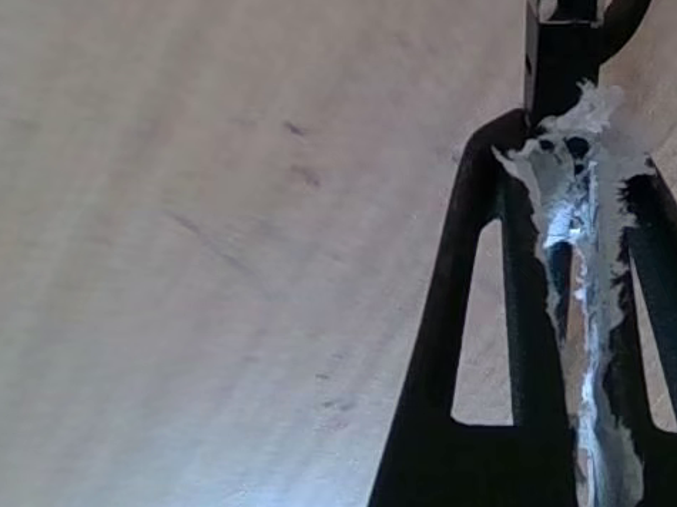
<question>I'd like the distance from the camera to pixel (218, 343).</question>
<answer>178 mm</answer>
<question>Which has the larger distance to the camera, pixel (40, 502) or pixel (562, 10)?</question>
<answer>pixel (40, 502)</answer>
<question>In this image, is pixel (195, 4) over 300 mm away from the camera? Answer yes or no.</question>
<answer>no</answer>
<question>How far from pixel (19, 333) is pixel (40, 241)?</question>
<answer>22 mm</answer>
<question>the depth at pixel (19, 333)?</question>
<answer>187 mm</answer>
